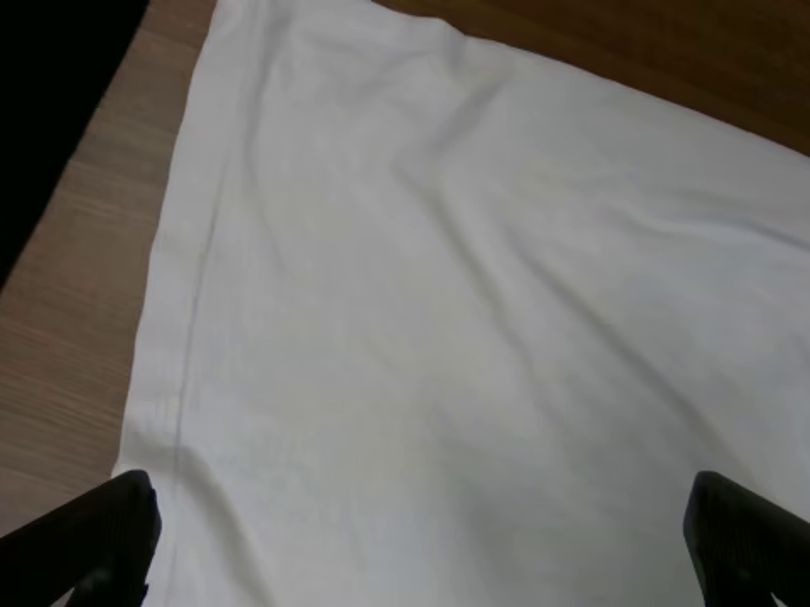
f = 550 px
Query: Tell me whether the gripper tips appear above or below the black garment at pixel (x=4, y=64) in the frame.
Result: below
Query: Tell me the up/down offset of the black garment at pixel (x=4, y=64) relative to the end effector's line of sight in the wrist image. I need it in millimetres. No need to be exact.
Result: up 62 mm
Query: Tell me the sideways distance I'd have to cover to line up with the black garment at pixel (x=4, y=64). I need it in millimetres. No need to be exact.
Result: left 198 mm
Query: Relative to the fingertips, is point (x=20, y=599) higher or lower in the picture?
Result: lower
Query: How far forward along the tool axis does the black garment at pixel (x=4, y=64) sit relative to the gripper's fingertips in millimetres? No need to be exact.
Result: 207 mm
